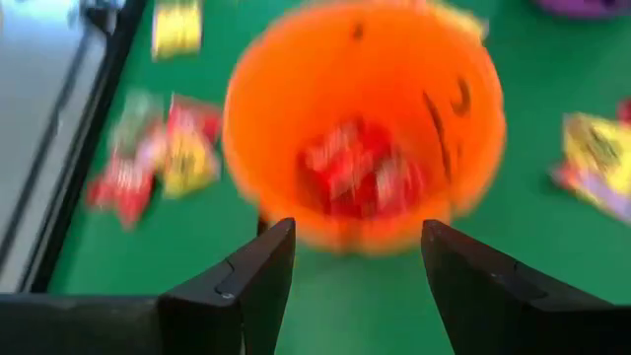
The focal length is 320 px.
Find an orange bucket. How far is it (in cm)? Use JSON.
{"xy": [376, 60], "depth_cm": 26.9}
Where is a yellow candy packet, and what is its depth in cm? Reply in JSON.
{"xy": [175, 39], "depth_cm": 43.1}
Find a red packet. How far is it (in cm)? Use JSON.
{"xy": [193, 114], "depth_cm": 38.1}
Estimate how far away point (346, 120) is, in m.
0.328
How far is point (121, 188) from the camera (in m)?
0.353
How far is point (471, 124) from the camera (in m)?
0.223
